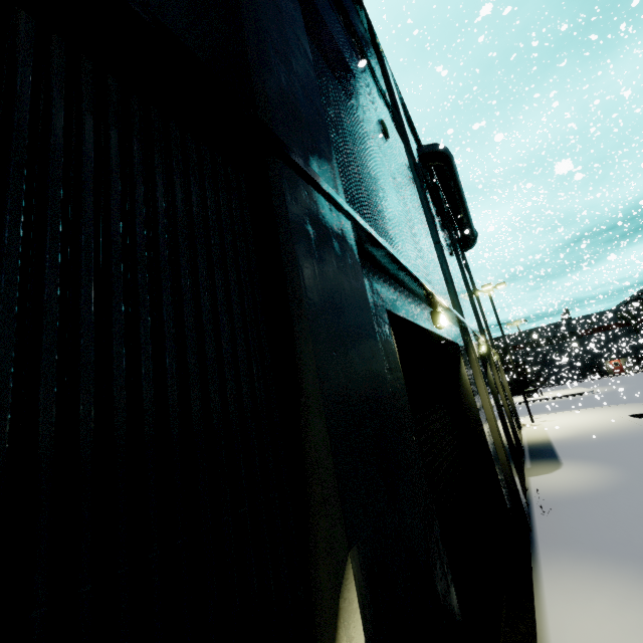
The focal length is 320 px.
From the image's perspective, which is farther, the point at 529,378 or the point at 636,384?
the point at 529,378

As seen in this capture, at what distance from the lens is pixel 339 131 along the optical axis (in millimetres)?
3883

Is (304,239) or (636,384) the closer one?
(304,239)

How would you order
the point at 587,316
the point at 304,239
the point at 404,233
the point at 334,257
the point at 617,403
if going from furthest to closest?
1. the point at 587,316
2. the point at 617,403
3. the point at 404,233
4. the point at 334,257
5. the point at 304,239

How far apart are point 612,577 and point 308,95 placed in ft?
26.9

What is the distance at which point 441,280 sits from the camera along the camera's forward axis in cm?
836

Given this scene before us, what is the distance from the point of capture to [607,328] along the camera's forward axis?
56.9 metres

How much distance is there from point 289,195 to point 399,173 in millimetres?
6616

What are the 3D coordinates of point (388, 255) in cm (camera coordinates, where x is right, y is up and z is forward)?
(68, 67, 327)

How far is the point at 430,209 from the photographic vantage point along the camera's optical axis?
947 cm

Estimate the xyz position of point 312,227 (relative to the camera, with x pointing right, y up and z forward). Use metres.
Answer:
(-0.05, 0.55, 1.88)

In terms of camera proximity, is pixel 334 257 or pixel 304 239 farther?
pixel 334 257

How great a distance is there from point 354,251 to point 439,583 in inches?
104

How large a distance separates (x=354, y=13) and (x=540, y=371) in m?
68.5

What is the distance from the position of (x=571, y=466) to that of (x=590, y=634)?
28.7 feet

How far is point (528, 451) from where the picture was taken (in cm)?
1442

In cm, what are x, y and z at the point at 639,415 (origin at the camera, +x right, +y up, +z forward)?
(1797, -531, 1817)

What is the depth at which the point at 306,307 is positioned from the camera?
1549mm

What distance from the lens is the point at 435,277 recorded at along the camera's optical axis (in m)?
7.52

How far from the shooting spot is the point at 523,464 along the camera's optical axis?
512 inches

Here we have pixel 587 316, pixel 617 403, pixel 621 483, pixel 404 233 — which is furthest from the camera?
pixel 587 316

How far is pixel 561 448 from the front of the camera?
13.9 m

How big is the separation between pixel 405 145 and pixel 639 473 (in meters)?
12.1
